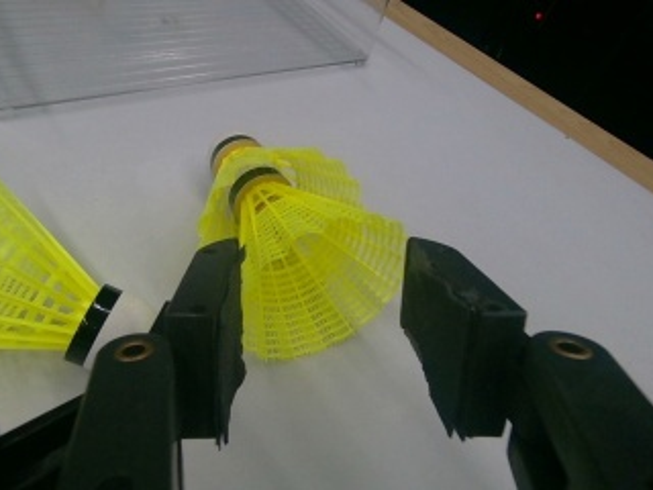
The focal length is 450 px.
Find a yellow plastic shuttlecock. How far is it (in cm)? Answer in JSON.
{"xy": [323, 248], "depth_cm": 17.8}
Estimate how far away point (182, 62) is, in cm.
28.1
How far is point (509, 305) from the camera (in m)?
0.072
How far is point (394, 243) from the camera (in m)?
0.157
